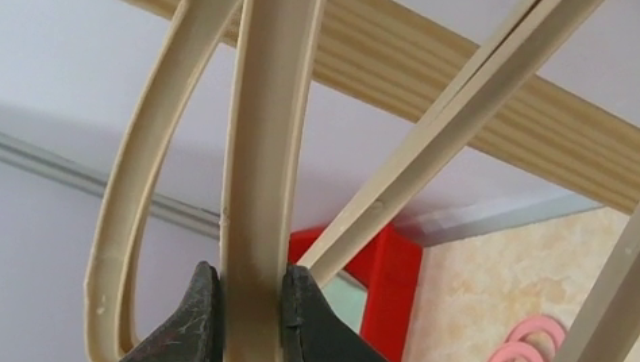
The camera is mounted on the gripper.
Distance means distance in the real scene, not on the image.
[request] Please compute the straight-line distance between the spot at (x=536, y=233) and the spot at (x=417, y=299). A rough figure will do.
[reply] 191 millimeters
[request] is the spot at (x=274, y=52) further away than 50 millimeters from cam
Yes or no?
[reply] Yes
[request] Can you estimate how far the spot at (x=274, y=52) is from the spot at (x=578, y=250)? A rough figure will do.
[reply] 553 millimeters
